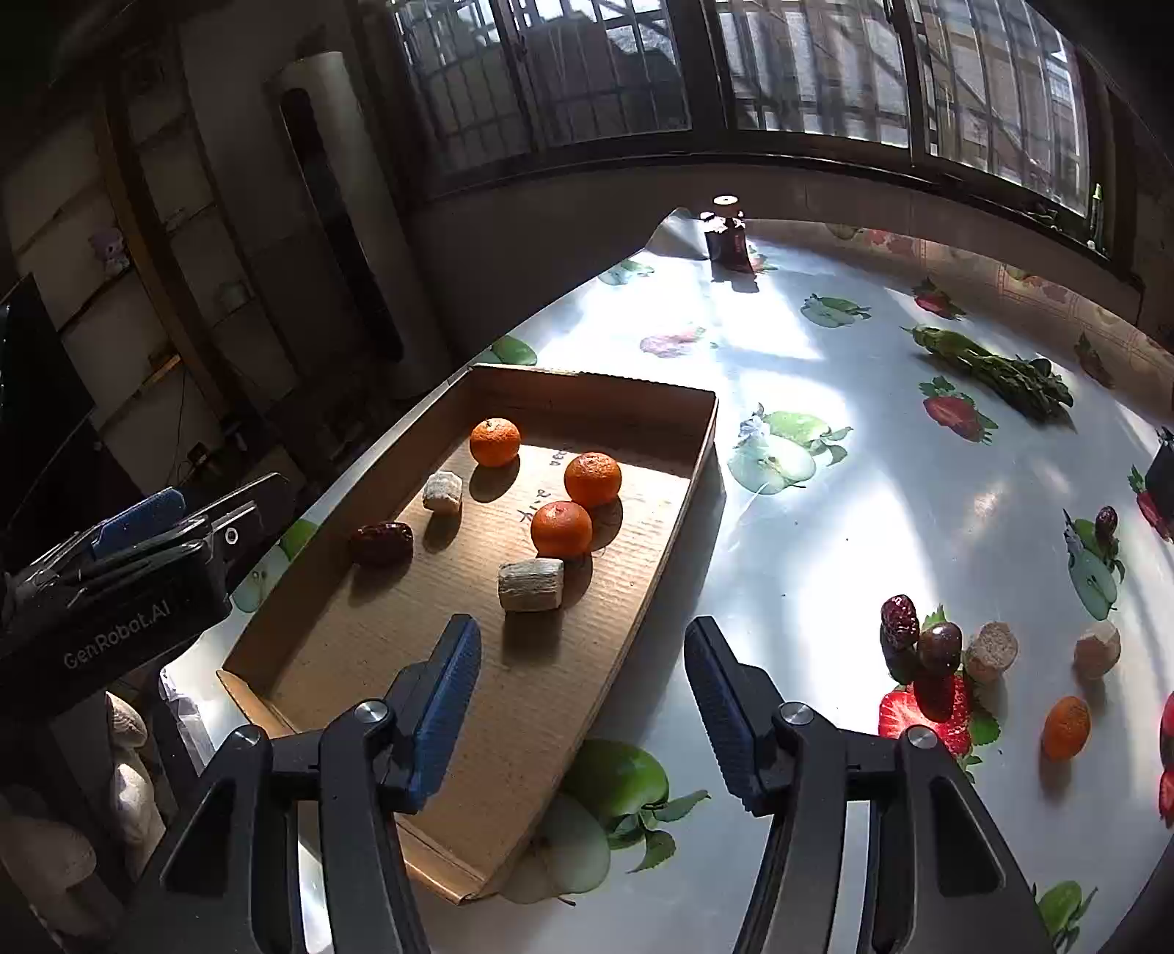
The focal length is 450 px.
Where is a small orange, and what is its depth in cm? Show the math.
Pixel: (560, 528)
Edge pixels: (531, 530), (592, 530)
Size in the image = 592 - 531 = 61 px
Physical size ~ 3.2 cm
Depth = focal length * physical size / size in the image = 450 * 3.2 / 61 = 23.6 cm
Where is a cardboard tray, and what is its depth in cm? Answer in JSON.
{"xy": [336, 630], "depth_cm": 24.2}
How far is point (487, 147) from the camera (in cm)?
142.2
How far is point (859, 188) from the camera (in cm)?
76.2
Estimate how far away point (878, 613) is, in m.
0.187
